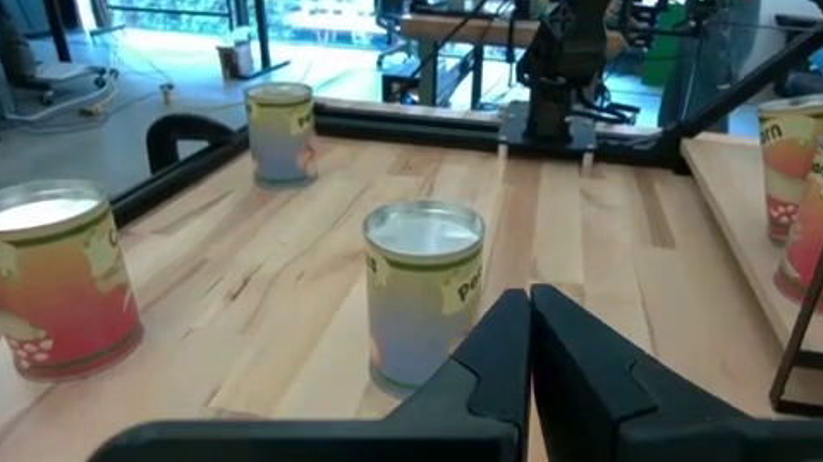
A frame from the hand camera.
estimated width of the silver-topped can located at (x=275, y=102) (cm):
6.0
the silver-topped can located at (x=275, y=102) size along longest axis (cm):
10.5
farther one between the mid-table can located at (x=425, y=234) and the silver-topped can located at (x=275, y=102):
silver-topped can
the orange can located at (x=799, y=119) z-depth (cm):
38.2
